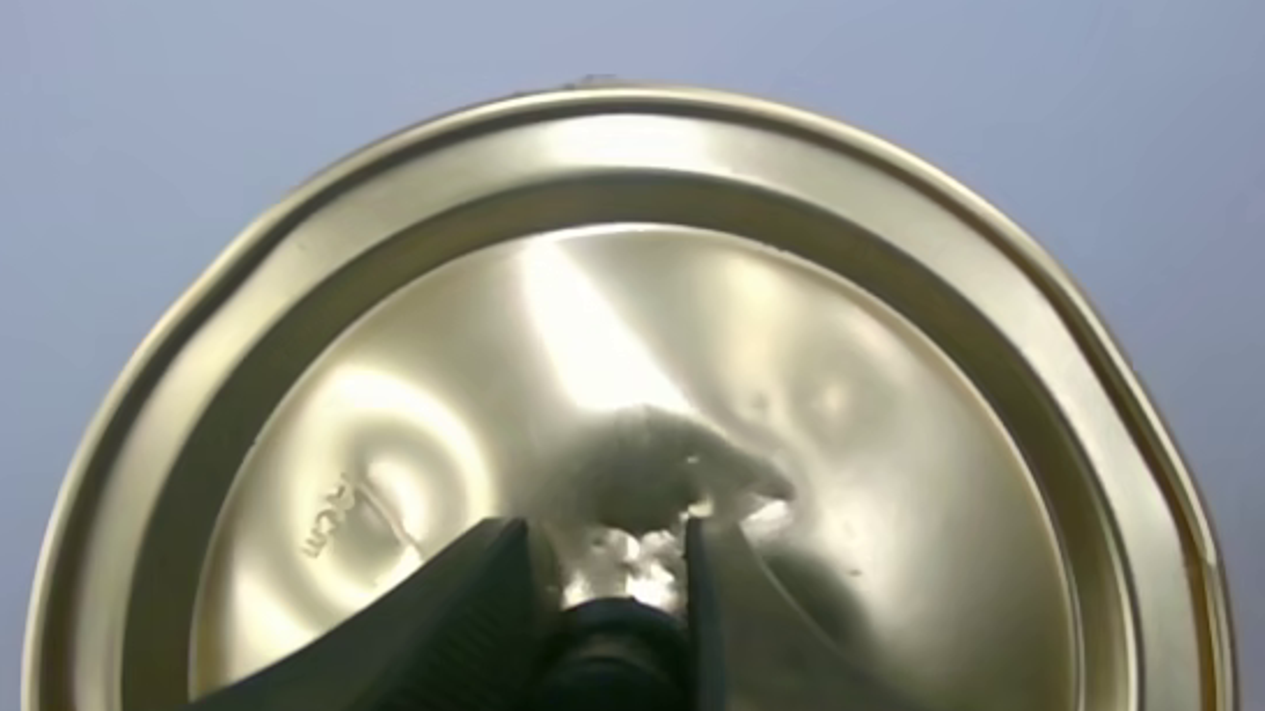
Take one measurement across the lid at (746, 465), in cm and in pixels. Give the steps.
True size ≈ 16.2 cm
Edge pixels: (114, 392), (1205, 519)
Size in the image = √((1205 - 114)² + (519 - 392)²) = 1098 px
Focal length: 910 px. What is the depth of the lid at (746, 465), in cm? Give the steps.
Depth = focal length · true size / size in the image = 910 · 16.2 / 1098 = 13.4 cm
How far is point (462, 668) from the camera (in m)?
0.10
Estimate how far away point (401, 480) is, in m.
0.14
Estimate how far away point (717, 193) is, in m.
0.14
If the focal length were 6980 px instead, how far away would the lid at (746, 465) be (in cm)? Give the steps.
Depth = focal length · true size / size in the image = 6980 · 16.2 / 1098 = 103.0 cm
